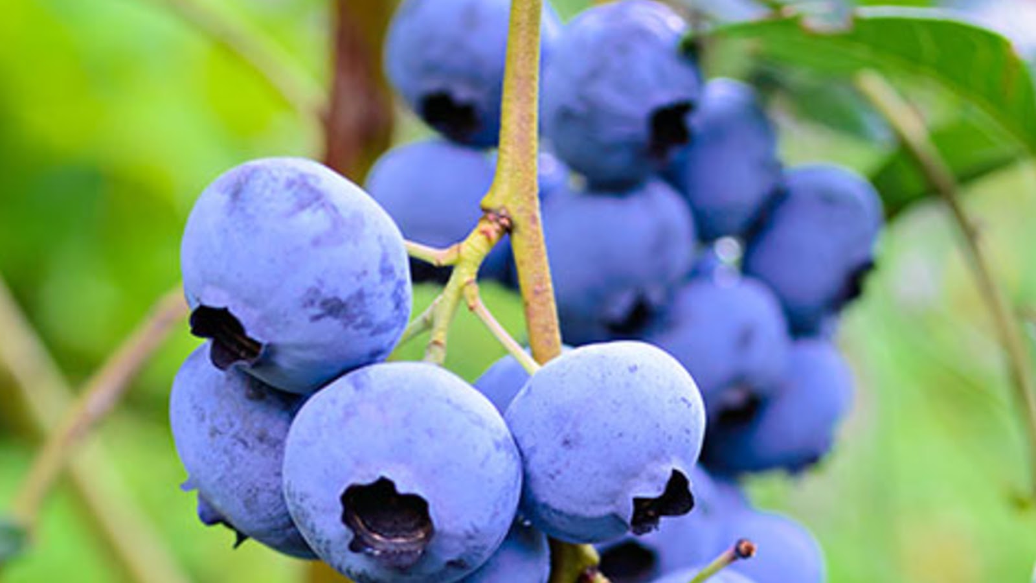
Q1. Of the ripe blueberry at pixel (402, 474) and point (718, 103), which sits deeper in the scene?
(A) point (718, 103) (B) the ripe blueberry at pixel (402, 474)
A1. A

Q2. How far is the blueberry cluster at pixel (398, 424) located from the blueberry calyx at pixel (386, 523) in centimetres?
A2. 0.8 centimetres.

Q3. What distance separates the blueberry calyx at pixel (386, 523) from the camera?
(A) 13.3 centimetres (B) 20.8 centimetres
A3. A

